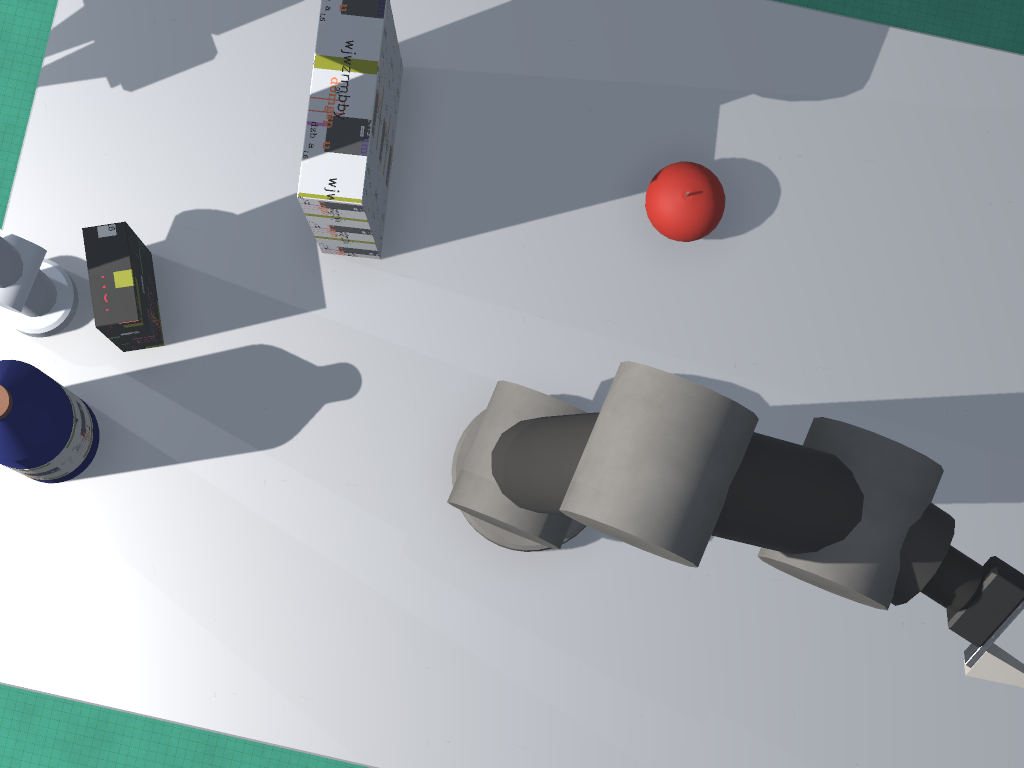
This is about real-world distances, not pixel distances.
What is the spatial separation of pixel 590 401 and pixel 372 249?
9.82 inches

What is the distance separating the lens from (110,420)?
2713mm

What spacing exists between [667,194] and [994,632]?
0.583m

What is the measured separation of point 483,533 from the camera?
2.666 metres

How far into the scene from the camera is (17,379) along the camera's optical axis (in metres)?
2.451

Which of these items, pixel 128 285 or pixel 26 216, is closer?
pixel 128 285

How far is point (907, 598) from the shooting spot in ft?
7.389

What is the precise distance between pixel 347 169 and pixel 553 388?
0.377m

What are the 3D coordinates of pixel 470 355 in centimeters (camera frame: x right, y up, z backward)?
(-3.9, 2.7, -271.8)

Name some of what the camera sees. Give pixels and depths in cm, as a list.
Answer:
- box (122, 287): 254.9 cm

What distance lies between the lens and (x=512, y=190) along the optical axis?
107.69 inches

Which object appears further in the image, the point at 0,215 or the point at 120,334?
the point at 0,215

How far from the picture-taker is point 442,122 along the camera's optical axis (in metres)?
2.743

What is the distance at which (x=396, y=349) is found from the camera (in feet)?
8.920

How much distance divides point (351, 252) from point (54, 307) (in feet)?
0.920

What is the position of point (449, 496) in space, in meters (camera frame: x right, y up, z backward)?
(-0.056, -0.101, -2.588)

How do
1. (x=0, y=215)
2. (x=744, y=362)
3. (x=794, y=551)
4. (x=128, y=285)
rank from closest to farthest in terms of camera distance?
(x=794, y=551) < (x=128, y=285) < (x=744, y=362) < (x=0, y=215)

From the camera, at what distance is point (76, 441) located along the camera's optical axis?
8.504 feet
